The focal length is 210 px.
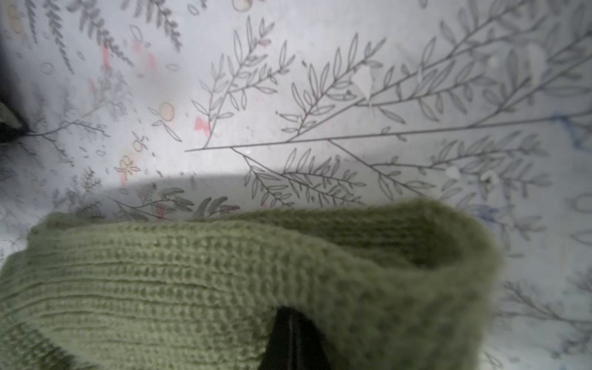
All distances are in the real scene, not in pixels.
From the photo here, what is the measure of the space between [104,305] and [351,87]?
0.145 metres

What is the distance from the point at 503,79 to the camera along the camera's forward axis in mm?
61

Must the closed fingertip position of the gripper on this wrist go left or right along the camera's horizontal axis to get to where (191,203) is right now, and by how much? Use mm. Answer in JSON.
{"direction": "left", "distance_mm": 54}

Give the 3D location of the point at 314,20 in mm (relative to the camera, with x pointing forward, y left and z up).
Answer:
(72, -7, 53)

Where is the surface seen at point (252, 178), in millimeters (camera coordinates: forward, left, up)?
(94, 19, 3)

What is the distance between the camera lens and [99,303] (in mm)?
102

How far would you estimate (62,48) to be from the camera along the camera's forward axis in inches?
4.27

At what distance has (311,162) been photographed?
0.084 m

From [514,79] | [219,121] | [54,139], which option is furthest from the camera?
[54,139]

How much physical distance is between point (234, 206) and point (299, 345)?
0.197 feet

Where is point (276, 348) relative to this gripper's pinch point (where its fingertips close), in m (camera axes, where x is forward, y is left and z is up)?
(-0.032, 0.006, 0.004)

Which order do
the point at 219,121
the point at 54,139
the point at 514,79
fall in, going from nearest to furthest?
the point at 514,79, the point at 219,121, the point at 54,139

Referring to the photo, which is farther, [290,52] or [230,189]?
[230,189]

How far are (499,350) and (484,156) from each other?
72mm

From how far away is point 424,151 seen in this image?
72 millimetres

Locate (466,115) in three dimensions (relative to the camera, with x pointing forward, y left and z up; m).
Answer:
(0.066, -0.055, 0.021)

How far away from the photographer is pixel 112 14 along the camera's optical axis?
0.095m

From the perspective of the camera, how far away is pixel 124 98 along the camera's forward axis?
10.4 centimetres

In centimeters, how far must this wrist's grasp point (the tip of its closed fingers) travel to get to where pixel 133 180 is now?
10.7

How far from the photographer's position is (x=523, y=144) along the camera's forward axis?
6.4 centimetres

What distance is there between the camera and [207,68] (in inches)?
3.44

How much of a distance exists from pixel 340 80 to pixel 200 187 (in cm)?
7.9

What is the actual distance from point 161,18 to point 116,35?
28 mm

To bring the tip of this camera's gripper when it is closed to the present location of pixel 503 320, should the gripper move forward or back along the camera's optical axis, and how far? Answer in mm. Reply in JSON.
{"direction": "back", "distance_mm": 18}

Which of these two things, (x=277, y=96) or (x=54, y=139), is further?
(x=54, y=139)

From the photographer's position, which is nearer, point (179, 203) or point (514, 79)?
point (514, 79)
